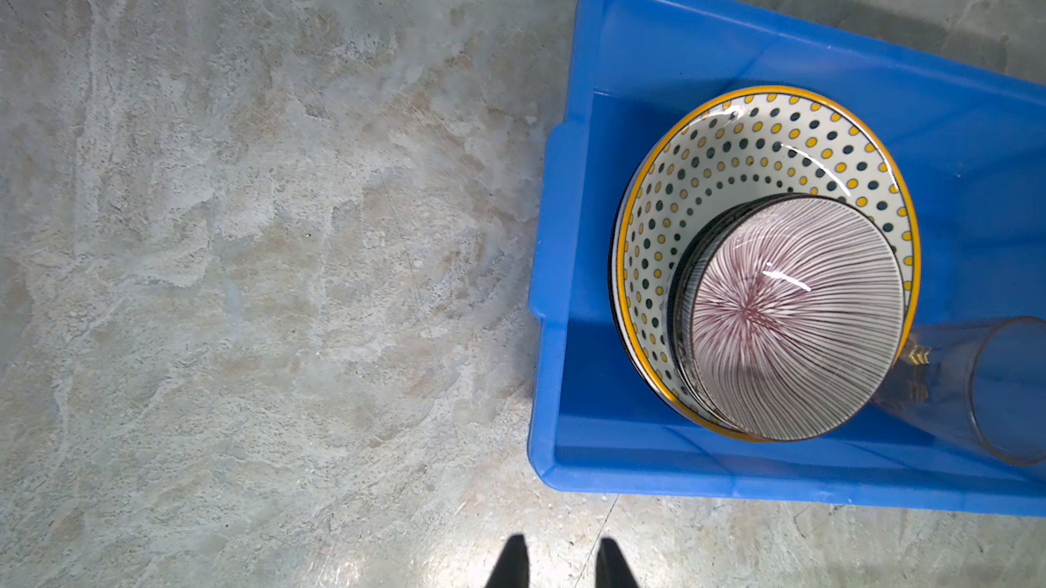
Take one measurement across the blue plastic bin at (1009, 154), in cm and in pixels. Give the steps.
Actual span ≈ 23.6 cm
Edge pixels: (813, 500), (848, 34)
Span in the image = √((848 − 813)² + (500 − 34)²) = 467 px
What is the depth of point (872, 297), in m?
0.226
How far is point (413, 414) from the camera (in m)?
0.294
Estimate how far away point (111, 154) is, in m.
0.263
